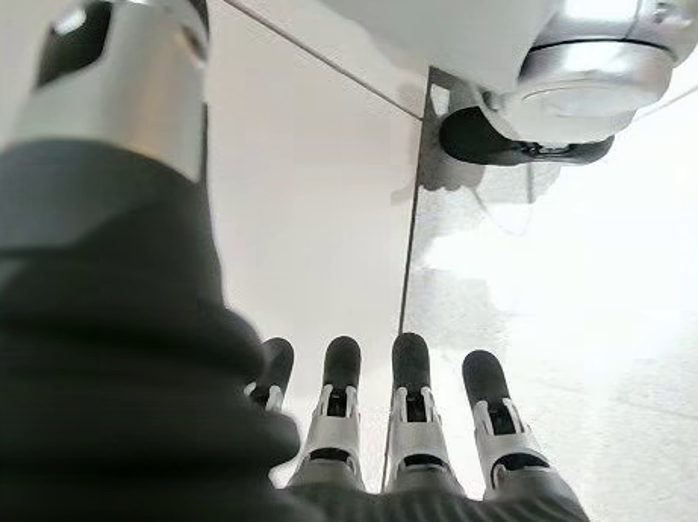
Using depth, how far is the spot at column 456, row 118 from the spot at column 262, row 2 in centimeters? Answer in a sentence.
The spot at column 262, row 2 lies at a distance from the spot at column 456, row 118 of about 34.1 cm.
How far back from the lens is the floor seen at column 694, row 286 in centimeters? Answer in a sentence.
Along the camera's viewing axis, the floor seen at column 694, row 286 is 54.8 cm out.
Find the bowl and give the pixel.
I can't find the bowl in this picture.
